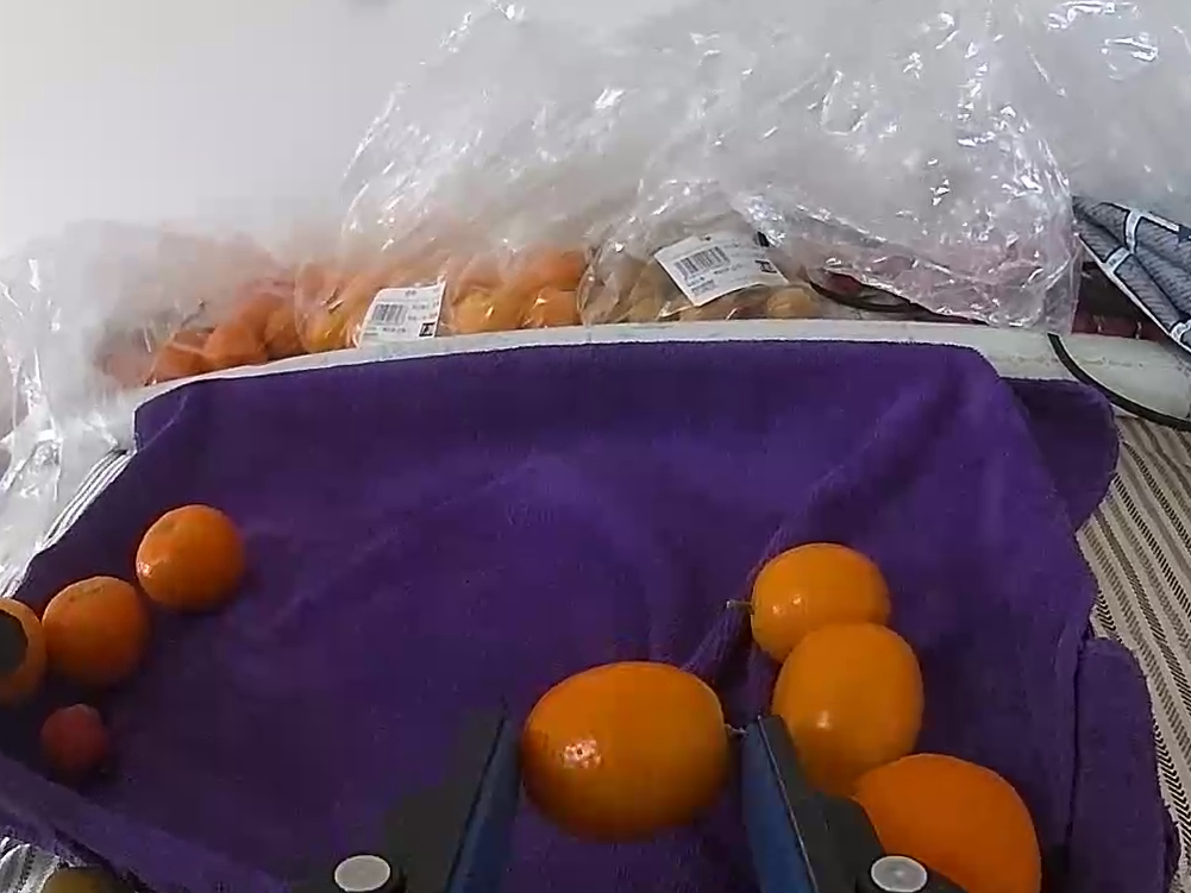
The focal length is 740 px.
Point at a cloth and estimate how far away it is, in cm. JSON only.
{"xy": [459, 532], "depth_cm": 23.4}
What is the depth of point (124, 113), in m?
0.360
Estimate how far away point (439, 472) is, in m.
0.260
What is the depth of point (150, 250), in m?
0.329
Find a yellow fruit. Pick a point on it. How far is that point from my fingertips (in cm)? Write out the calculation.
Where the fingertips would meet: at (635, 753), depth ≈ 12.9 cm
Yellow fruit: at (816, 585), depth ≈ 16.1 cm
Ahead = object depth − fingertip depth = 16.1 − 12.9 = 3.2 cm
Right of the fingertips ≈ 4.1 cm
Down from the fingertips ≈ -2.9 cm
Straight-line distance = √(ahead² + right² + down²) = √(3.2² + 4.1² + (-2.9)²) = 6.0 cm
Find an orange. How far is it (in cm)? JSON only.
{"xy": [942, 811], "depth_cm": 10.3}
